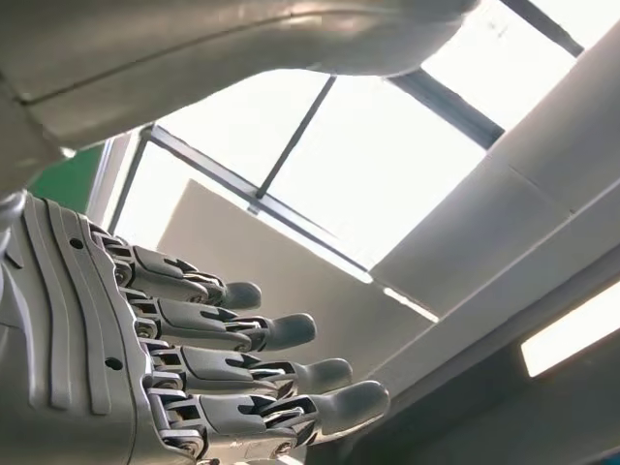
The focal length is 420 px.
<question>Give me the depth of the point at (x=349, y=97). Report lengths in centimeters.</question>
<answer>275.7</answer>
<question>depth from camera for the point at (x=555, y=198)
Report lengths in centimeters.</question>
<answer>277.2</answer>
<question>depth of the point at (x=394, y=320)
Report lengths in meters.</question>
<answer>3.360</answer>
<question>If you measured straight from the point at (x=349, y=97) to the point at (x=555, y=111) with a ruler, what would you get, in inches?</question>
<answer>49.0</answer>
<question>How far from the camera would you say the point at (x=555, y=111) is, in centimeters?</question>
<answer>253.3</answer>
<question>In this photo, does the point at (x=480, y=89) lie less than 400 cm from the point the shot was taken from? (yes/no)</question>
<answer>yes</answer>
